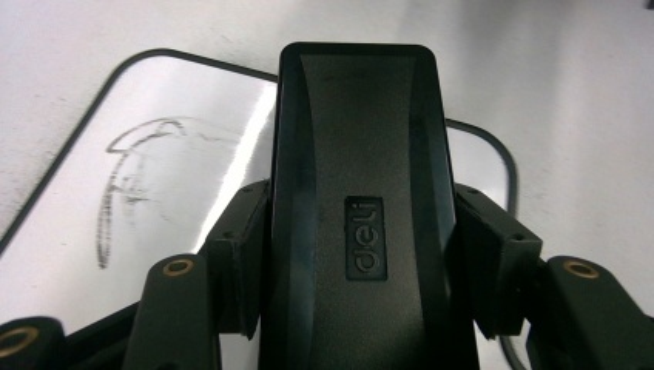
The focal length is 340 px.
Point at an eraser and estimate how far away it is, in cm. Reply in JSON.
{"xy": [358, 208], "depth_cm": 7.8}
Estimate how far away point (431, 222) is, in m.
0.078
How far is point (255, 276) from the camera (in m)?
0.070
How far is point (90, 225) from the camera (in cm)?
11.2
